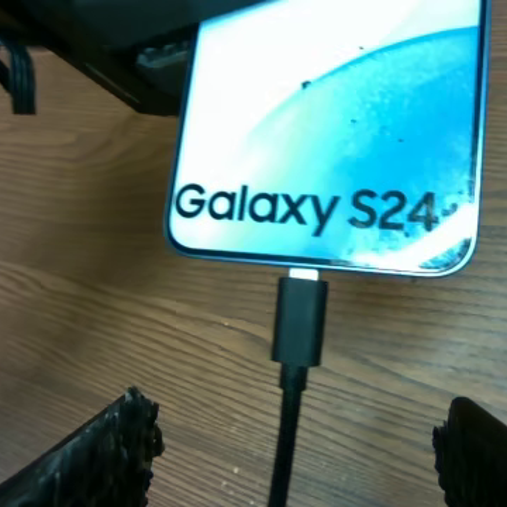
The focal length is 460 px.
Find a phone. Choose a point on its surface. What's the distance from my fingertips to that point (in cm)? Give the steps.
Where the fingertips would meet: at (306, 420), depth ≈ 9.5 cm
Phone: at (326, 182), depth ≈ 10.5 cm
Forward = object depth - fingertip depth = 10.5 - 9.5 = 1.0 cm
Right of the fingertips ≈ 0.5 cm
Down from the fingertips ≈ -5.1 cm
Straight-line distance = √(forward² + right² + down²) = √(1.0² + 0.5² + (-5.1)²) = 5.2 cm
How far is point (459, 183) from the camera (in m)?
0.098
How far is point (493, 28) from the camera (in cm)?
31.5
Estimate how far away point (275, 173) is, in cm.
10.8
